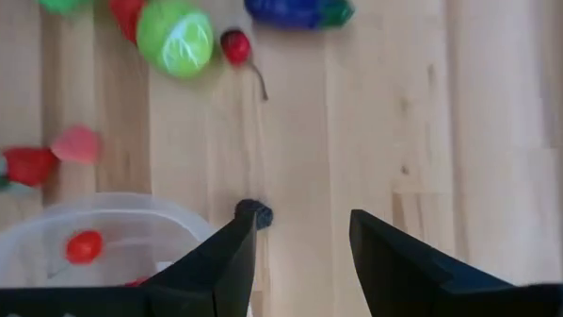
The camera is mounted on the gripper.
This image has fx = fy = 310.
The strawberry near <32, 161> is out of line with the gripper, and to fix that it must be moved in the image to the right.
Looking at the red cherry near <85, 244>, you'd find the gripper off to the right in this shot.
